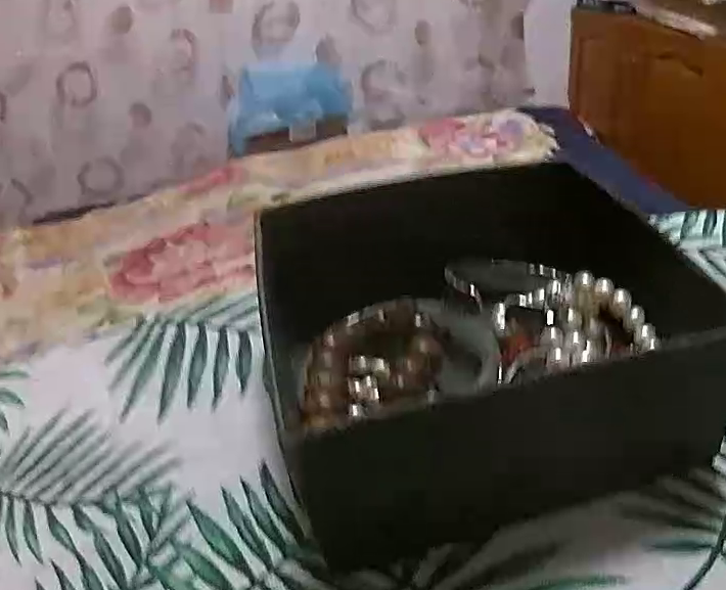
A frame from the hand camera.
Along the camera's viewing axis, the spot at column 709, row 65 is 1443 millimeters out.
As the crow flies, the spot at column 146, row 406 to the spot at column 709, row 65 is 1687 millimeters.
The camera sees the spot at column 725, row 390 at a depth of 154 millimeters.
